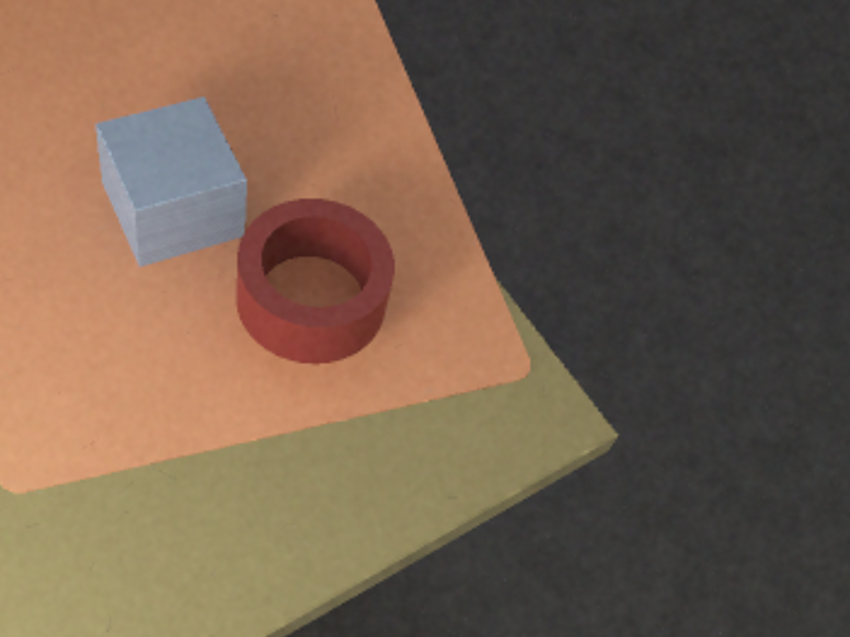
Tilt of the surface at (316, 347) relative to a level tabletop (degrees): 90
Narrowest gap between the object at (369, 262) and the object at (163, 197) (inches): 0.7
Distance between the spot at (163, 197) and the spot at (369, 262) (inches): 5.8
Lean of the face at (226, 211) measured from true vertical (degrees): 0
